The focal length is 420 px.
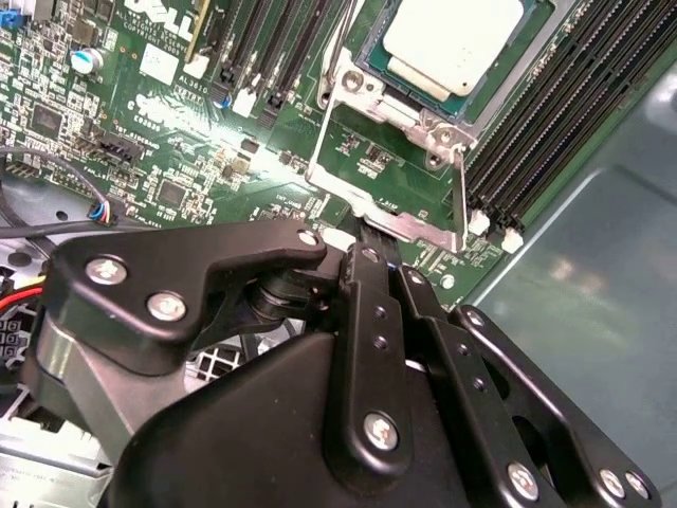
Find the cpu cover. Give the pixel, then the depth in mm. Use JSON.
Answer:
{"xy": [407, 225], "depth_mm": 160}

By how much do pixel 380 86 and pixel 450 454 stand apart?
143 mm

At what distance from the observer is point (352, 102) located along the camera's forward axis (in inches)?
6.70

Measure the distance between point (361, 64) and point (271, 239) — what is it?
0.323 ft

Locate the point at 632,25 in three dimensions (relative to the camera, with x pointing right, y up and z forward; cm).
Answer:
(11.7, 8.9, 16.4)

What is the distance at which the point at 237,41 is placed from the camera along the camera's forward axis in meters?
0.162

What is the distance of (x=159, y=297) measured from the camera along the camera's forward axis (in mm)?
70

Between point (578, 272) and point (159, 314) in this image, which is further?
point (578, 272)

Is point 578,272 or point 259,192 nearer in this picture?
point 578,272

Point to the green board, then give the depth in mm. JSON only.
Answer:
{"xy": [160, 116], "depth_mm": 180}

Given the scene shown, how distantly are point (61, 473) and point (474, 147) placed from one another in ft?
0.749

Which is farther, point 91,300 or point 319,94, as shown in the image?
point 319,94

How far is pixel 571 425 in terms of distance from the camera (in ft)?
0.304

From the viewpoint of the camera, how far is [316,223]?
209 millimetres

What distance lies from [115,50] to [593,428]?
0.204m

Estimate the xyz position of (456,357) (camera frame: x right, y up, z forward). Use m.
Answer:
(0.026, -0.023, 0.092)

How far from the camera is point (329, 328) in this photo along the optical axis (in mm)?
103

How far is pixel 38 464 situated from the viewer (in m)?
0.173

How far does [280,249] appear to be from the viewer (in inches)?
4.08
